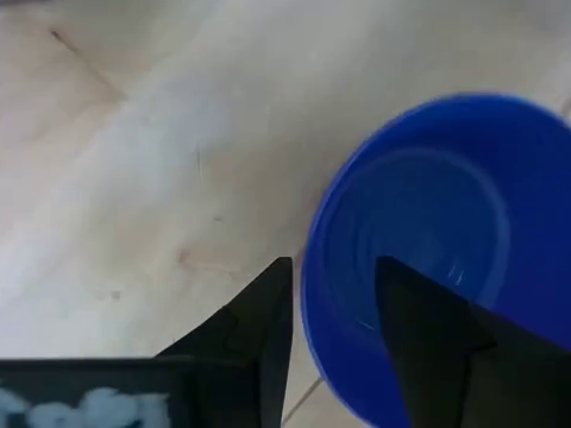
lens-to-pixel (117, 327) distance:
6.1 in
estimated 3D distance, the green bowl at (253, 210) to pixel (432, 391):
Green bowl not found
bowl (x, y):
(427, 214)
